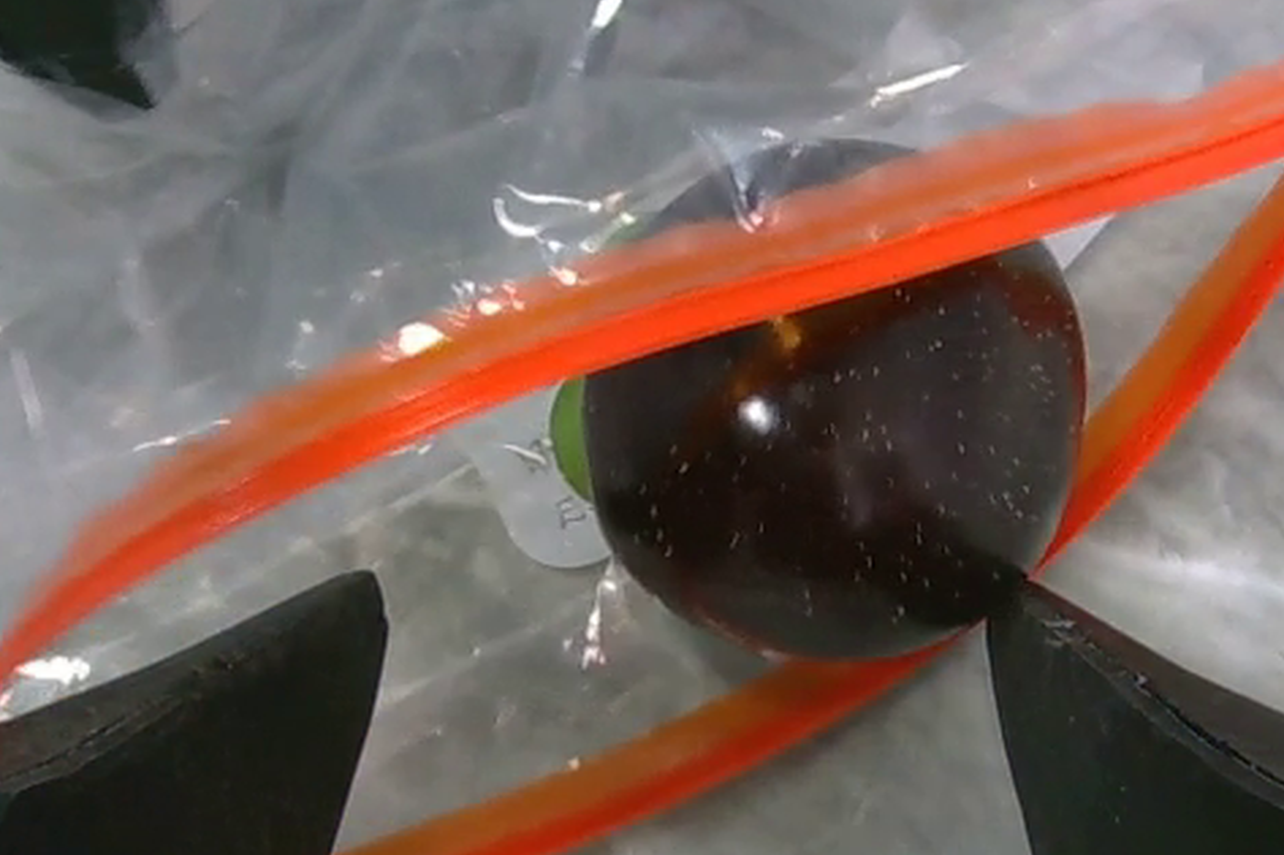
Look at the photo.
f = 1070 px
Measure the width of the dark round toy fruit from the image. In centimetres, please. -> 6.2 cm.
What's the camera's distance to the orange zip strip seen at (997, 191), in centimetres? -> 12.7 cm.
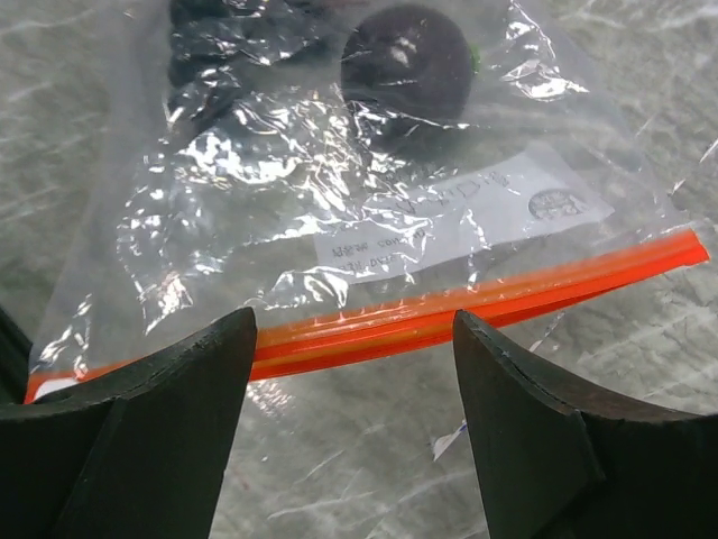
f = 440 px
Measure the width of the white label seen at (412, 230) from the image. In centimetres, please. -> 4.4 cm.
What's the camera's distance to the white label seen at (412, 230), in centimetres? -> 24.2 cm.
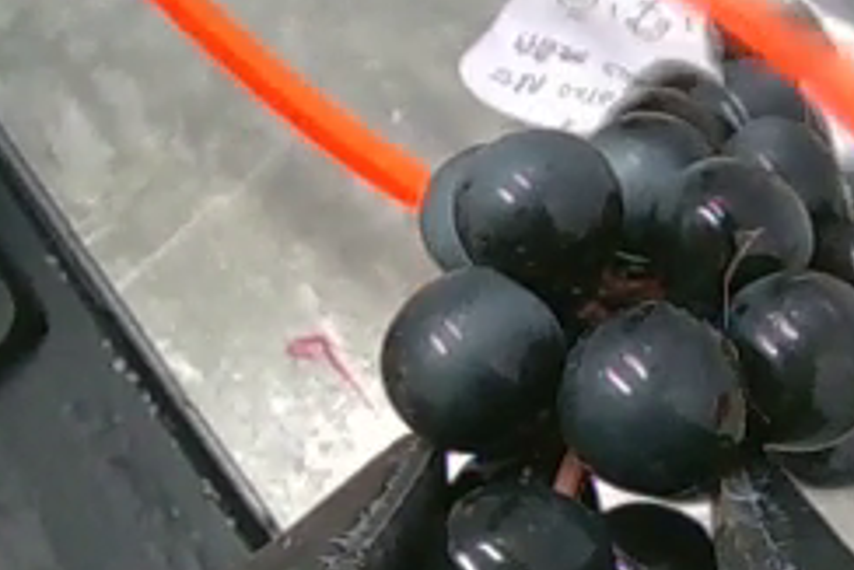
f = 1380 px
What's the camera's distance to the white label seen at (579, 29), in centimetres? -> 32.2 cm.
